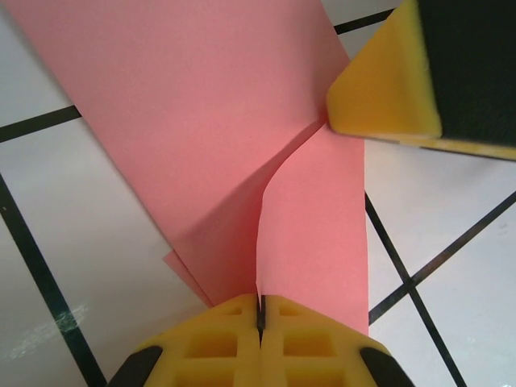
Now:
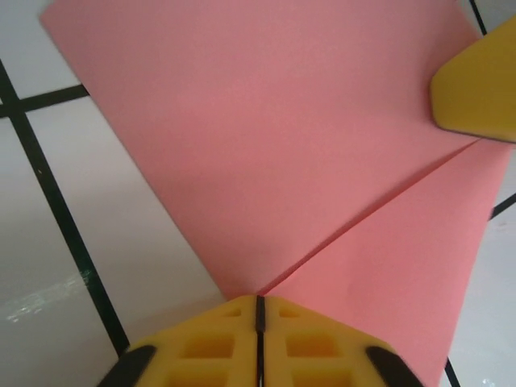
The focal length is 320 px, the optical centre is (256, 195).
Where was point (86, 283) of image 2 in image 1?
[59, 326]
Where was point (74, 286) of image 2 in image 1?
[46, 330]
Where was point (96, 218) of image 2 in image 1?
[68, 253]
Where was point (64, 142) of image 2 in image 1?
[30, 174]
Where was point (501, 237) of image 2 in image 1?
[503, 239]
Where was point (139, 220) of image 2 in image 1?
[115, 251]
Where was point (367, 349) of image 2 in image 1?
on the gripper
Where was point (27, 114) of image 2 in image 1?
out of view
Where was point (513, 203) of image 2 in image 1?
[512, 202]
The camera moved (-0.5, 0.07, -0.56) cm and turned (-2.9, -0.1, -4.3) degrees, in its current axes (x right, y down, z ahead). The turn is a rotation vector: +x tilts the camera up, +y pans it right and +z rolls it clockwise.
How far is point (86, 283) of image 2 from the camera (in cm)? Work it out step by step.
Match in image 1: (59, 326)
Lens distortion: small
Corrected for the turn = (59, 326) rotated by (2.9, 0.1, 4.3) degrees = (55, 293)
Disparity in x = 55 - 86 = -31 px
Pixels from centre = 55 - 256 = -201 px
Depth = (focal length * move right - pixels from centre * move ahead) / disparity = (320 * (-0.5) - (-201) * (-0.56)) / (-31) = (-160 - 112.56) / (-31) = -272.56 / (-31) = 8.8 cm
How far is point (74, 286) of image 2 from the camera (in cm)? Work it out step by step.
Match in image 1: (46, 330)
Lens distortion: small
Corrected for the turn = (46, 330) rotated by (2.9, 0.1, 4.3) degrees = (42, 296)
Disparity in x = 42 - 74 = -32 px
Pixels from centre = 42 - 256 = -214 px
Depth = (focal length * move right - pixels from centre * move ahead) / disparity = (320 * (-0.5) - (-214) * (-0.56)) / (-32) = (-160 - 119.84) / (-32) = -279.84 / (-32) = 8.7 cm
